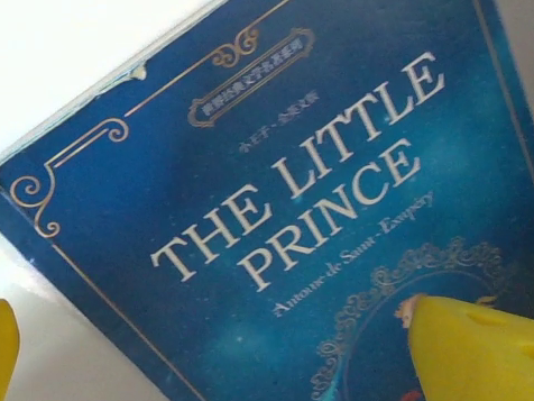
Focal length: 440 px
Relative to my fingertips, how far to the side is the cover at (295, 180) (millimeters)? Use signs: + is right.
+24
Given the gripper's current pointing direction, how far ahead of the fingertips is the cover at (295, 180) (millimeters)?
43
